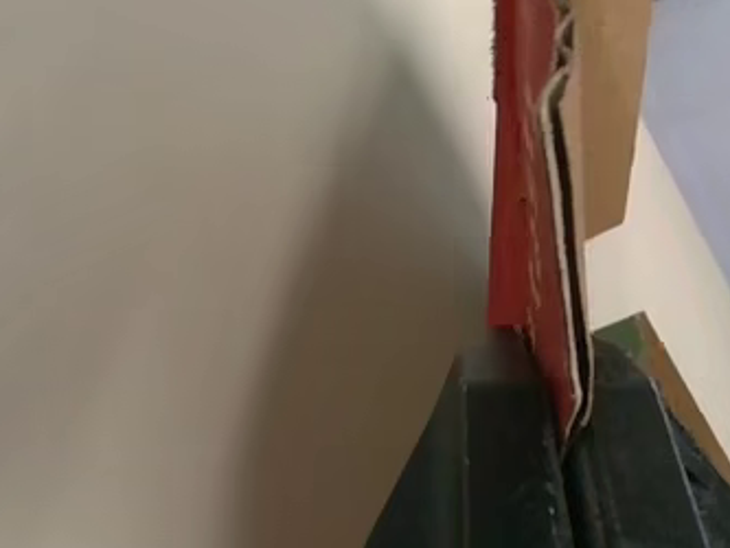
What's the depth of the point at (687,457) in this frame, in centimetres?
6.7 cm.
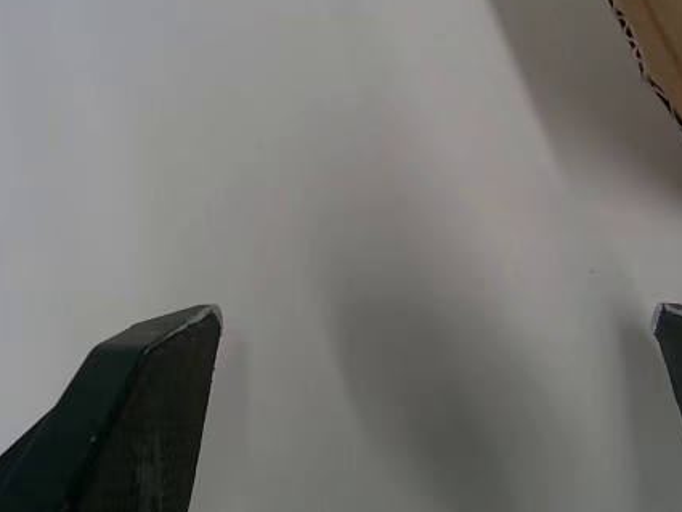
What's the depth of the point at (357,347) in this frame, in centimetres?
11.6 cm.
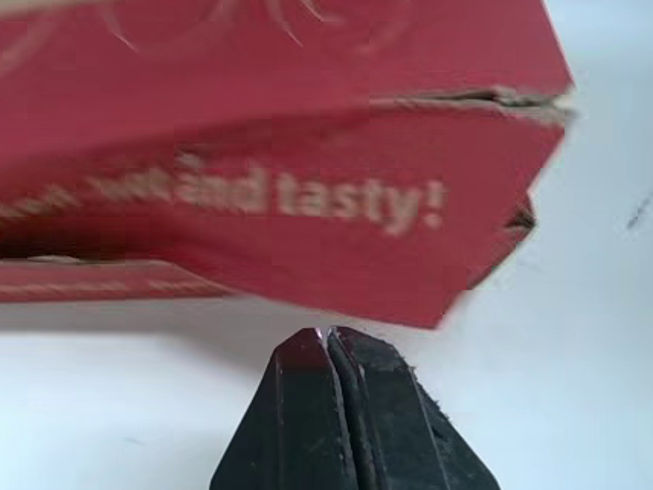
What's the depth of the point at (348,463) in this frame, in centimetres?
6.4 cm.
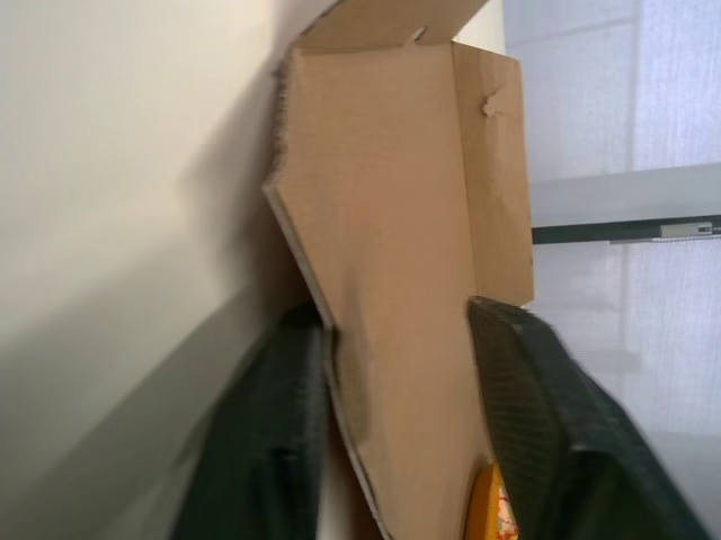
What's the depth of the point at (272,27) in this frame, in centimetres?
8.9 cm.
